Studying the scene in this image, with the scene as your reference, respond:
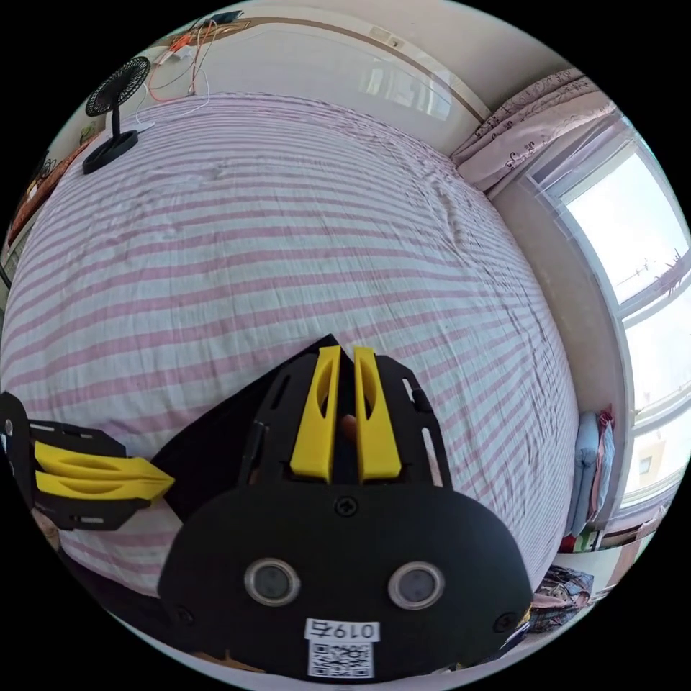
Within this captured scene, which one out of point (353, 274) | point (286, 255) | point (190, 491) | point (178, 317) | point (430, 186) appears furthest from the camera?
point (430, 186)

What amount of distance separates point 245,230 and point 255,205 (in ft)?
0.15

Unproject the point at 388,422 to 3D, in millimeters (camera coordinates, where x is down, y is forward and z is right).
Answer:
(27, 73, 15)

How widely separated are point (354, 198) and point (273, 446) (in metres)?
0.34

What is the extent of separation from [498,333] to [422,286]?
0.20m

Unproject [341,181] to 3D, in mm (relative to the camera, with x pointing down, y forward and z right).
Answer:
(-286, 272, -12)

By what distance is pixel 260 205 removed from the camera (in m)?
0.19

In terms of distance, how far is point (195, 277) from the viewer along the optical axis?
0.14 metres

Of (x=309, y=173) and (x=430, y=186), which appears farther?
(x=430, y=186)

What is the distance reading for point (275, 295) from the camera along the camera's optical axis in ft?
0.57

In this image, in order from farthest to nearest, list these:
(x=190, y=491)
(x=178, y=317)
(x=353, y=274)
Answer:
(x=353, y=274) > (x=178, y=317) > (x=190, y=491)

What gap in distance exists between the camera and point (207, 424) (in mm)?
124

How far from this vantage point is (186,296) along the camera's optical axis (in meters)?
0.14

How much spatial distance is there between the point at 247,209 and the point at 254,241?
5.6cm

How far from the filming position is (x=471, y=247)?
16.32 inches

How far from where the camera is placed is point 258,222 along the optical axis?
0.18 m

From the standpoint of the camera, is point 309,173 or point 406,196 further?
point 406,196

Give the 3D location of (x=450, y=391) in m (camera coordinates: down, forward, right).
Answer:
(0.050, 0.230, 0.126)

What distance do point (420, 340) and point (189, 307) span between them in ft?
0.79

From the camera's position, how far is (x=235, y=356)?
147mm

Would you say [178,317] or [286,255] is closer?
[178,317]

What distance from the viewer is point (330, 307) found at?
0.20 metres

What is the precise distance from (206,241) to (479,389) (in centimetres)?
38.3
